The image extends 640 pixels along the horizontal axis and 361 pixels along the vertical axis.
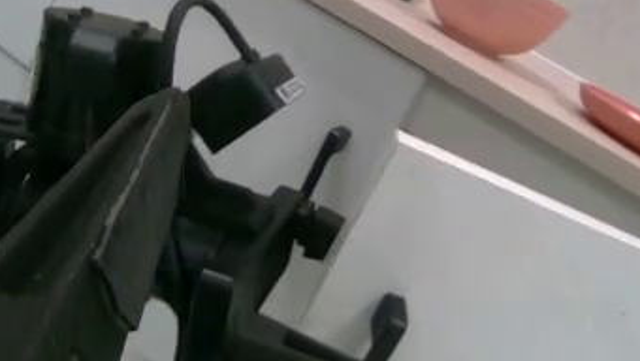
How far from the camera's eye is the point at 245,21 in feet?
1.804

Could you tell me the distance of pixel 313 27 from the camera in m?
0.517

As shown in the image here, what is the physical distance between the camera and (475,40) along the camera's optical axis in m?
0.568

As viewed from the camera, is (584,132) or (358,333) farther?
(584,132)

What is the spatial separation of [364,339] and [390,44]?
24.6 centimetres

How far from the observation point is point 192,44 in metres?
0.582

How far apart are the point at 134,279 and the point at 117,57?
0.634ft

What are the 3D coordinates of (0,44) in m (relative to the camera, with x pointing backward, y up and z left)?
(-0.709, 0.154, 0.354)

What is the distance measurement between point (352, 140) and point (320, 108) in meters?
0.040

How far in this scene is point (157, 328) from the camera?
66.4cm

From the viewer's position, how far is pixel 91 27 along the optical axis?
27.7 cm

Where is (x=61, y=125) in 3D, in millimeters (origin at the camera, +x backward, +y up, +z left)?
(-292, 26, 117)

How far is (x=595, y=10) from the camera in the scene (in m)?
0.923

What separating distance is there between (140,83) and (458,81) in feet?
0.851

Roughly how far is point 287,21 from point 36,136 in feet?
0.911

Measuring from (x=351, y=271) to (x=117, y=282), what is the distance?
0.232 meters

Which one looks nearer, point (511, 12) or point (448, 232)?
point (448, 232)

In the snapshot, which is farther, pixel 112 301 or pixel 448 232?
pixel 448 232

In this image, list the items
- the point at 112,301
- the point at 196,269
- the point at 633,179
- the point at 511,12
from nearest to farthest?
1. the point at 112,301
2. the point at 196,269
3. the point at 633,179
4. the point at 511,12

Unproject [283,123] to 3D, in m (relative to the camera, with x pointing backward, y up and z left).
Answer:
(-0.555, 0.052, 0.033)

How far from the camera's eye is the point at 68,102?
0.286m

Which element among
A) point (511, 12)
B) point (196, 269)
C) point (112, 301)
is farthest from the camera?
point (511, 12)

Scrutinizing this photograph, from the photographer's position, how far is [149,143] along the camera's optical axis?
0.112 metres
